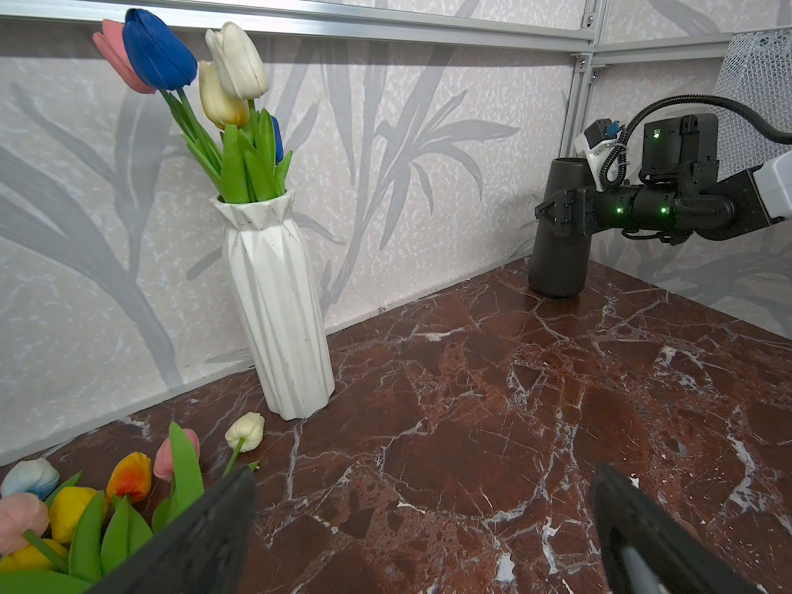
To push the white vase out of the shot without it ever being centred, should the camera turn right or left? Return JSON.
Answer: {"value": "right"}
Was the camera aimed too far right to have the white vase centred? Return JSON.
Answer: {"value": "yes"}
